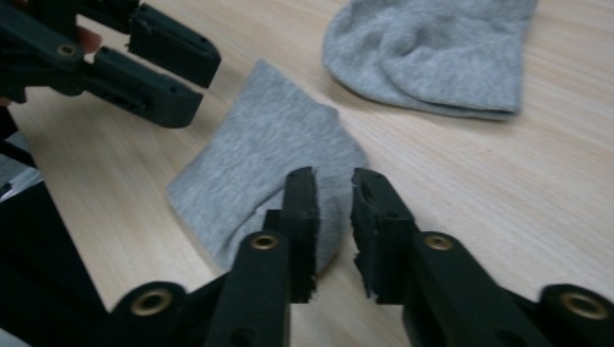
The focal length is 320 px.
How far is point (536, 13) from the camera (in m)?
0.165
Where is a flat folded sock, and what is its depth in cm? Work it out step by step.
Position in the image: (262, 152)
Endpoints: (219, 266), (333, 108)
Apparent span = √((333 - 219)² + (266 - 108)²) = 195 px
Real span ≈ 8.1 cm
Distance from the camera = focal length · real span / apparent span = 320 · 8.1 / 195 = 13.3 cm
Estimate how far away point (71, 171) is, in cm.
18.1
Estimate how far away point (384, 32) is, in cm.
16.5
